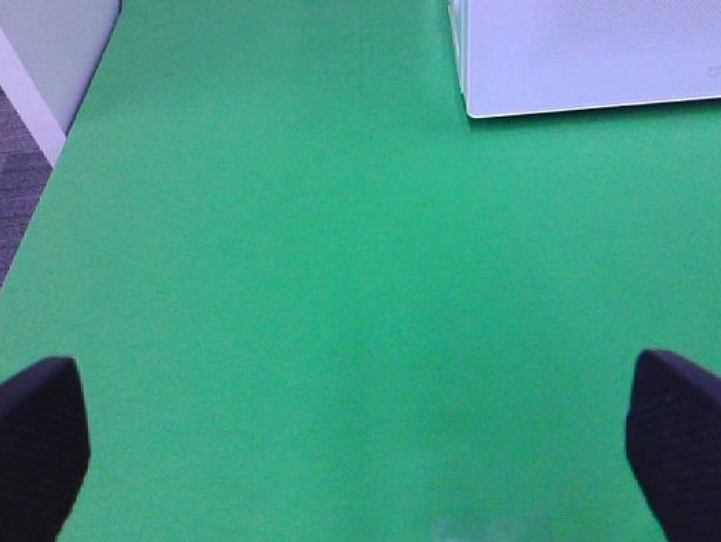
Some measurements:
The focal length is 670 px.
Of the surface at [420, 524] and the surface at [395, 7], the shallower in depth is the surface at [420, 524].
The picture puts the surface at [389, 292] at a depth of 456 millimetres.
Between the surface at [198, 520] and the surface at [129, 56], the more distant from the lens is the surface at [129, 56].
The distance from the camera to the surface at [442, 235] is 483 millimetres.
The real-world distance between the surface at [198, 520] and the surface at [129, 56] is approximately 485 millimetres.
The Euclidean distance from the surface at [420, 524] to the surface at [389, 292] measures 150 millimetres.
